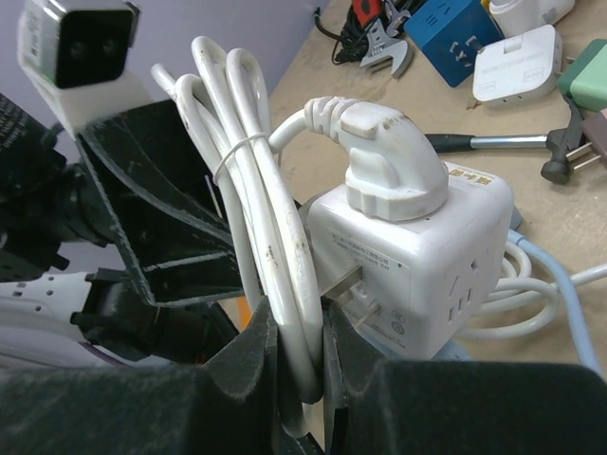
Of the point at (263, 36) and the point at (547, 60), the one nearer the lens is the point at (547, 60).
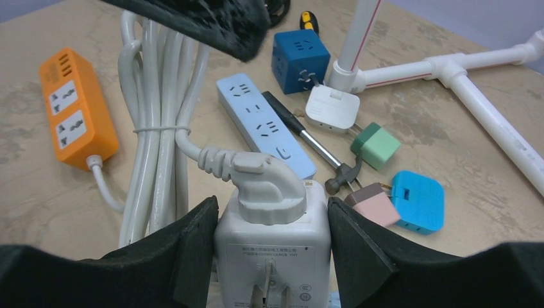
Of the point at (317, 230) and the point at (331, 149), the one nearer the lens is the point at (317, 230).
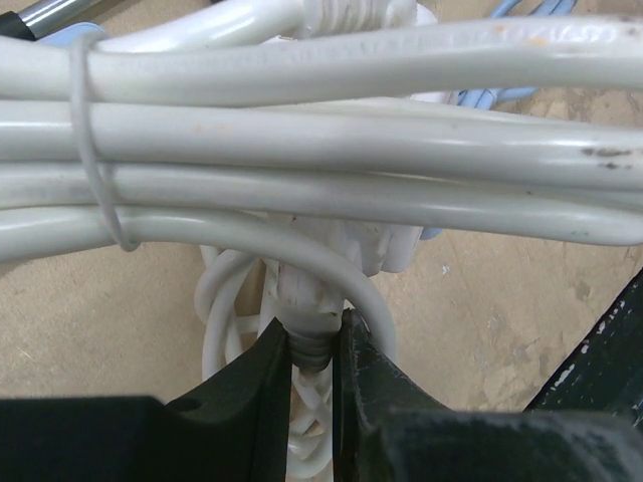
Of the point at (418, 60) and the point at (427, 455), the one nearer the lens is the point at (427, 455).
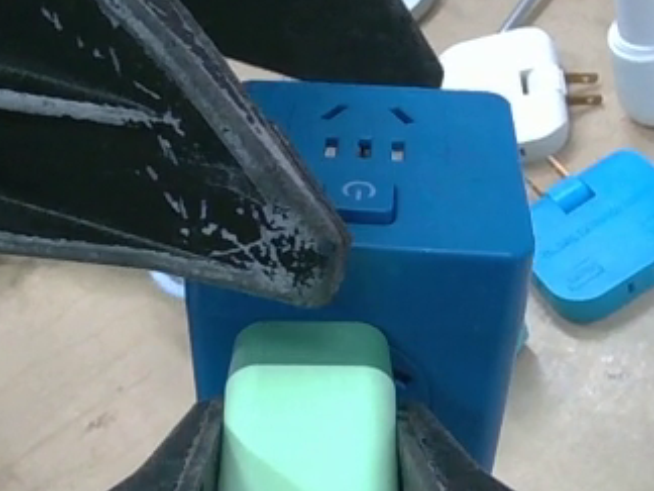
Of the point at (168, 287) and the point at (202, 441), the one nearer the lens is the point at (202, 441).
